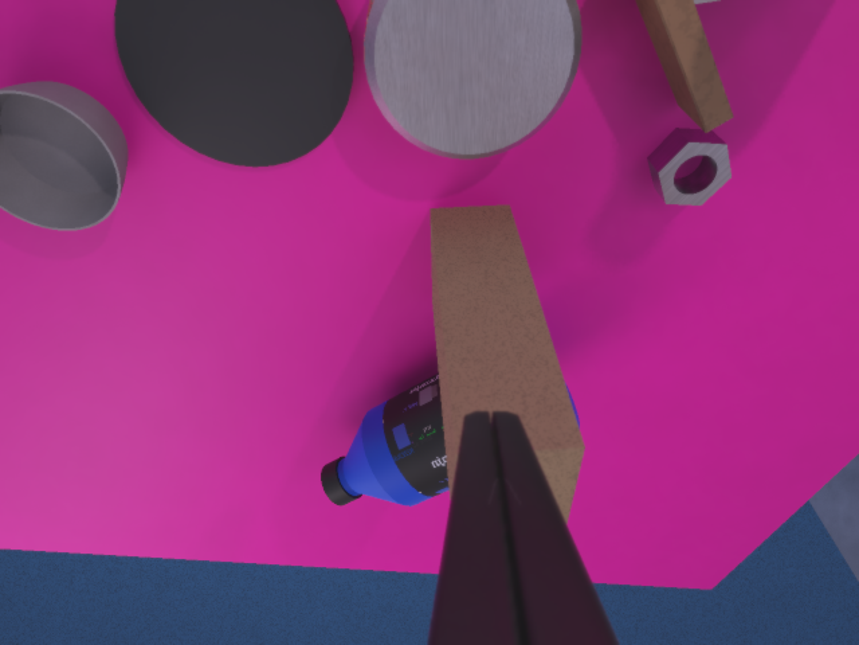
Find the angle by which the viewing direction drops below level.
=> 50 degrees
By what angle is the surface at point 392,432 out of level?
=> 69 degrees
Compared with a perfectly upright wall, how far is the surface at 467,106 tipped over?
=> 90 degrees
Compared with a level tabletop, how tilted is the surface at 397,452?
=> 48 degrees
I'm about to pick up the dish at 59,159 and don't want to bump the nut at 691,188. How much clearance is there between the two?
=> 25 centimetres
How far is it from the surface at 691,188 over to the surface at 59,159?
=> 30 centimetres
